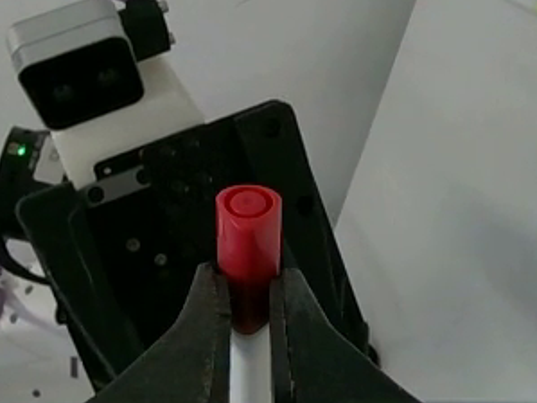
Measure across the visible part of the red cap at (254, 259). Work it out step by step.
Physical size ≈ 1.2 cm
Edge pixels: (218, 259), (279, 259)
Apparent size = 279 − 218 = 61 px
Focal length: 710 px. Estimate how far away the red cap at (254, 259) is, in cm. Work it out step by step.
Distance from the camera = focal length × physical size ÷ apparent size = 710 × 1.2 ÷ 61 = 14.0 cm
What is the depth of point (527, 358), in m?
0.491
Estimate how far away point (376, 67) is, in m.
0.928
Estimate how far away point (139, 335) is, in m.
0.270
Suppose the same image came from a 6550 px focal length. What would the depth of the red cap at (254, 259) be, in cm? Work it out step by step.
Distance from the camera = focal length × physical size ÷ apparent size = 6550 × 1.2 ÷ 61 = 128.9 cm
